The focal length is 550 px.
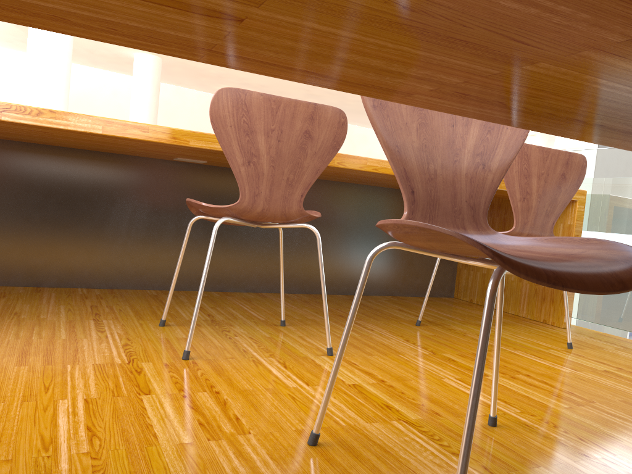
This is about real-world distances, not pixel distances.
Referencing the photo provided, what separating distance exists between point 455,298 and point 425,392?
1789mm

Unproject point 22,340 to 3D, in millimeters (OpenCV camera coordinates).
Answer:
(-754, 266, 1406)

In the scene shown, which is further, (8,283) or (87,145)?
(8,283)

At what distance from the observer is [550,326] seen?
2.39 meters

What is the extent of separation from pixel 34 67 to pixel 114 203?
4223 mm

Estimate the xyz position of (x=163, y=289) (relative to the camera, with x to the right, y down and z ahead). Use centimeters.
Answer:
(-65, 22, 235)

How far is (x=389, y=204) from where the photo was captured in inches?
110

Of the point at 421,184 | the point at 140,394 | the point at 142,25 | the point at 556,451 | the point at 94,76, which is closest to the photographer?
the point at 142,25

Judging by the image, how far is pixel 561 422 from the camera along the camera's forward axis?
3.89ft

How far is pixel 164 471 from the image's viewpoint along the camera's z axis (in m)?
0.81

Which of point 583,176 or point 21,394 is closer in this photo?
point 21,394

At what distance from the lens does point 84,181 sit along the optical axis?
86.0 inches

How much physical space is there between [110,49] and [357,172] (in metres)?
7.79

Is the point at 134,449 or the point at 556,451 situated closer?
the point at 134,449

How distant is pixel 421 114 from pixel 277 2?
1.98 ft

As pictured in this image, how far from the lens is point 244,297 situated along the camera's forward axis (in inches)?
93.3

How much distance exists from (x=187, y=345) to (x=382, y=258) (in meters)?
1.59

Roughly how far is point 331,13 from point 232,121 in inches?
39.2

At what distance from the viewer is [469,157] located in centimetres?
101

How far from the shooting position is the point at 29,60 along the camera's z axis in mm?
5592

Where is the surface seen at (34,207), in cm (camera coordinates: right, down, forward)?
(-109, -12, 212)

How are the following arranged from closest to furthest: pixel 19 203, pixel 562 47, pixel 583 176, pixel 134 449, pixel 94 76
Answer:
pixel 562 47
pixel 134 449
pixel 583 176
pixel 19 203
pixel 94 76

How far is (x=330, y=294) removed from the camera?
106 inches
